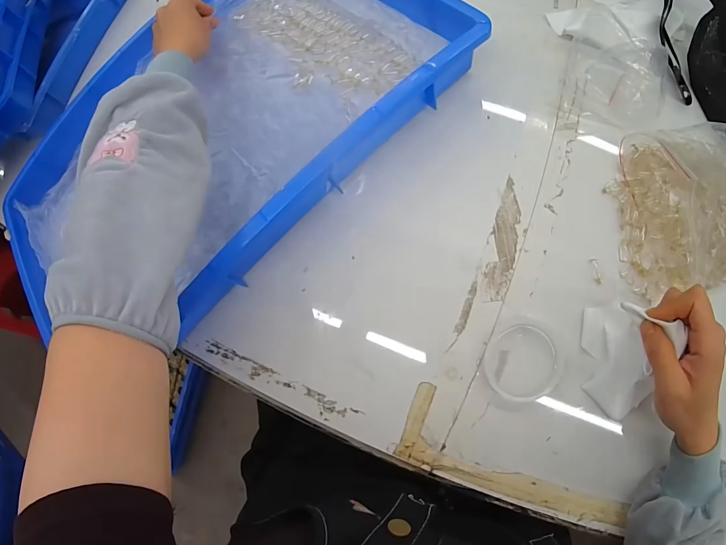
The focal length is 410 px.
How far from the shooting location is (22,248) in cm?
38.0

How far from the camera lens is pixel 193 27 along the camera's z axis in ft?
1.165

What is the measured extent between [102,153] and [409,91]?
24.7cm

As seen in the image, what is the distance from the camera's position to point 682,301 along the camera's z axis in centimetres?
21.9

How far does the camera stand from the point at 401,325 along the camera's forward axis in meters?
0.345

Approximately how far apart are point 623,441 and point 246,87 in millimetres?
533

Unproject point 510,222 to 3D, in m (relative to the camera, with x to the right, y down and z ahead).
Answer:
(0.133, -0.045, 0.345)

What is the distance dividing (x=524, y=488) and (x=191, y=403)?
101.4 cm

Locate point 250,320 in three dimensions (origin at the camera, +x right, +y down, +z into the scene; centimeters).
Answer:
(-10.6, 4.5, 37.0)

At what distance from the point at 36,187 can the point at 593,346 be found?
698mm

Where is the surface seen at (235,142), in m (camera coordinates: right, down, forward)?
(-0.133, -0.140, 0.399)

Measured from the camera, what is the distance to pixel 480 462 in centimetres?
31.1

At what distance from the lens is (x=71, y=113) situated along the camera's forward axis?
0.407 meters

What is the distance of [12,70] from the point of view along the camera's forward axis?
0.356m

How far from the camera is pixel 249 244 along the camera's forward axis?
31.2 cm

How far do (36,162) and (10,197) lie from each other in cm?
6.4

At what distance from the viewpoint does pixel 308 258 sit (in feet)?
1.225
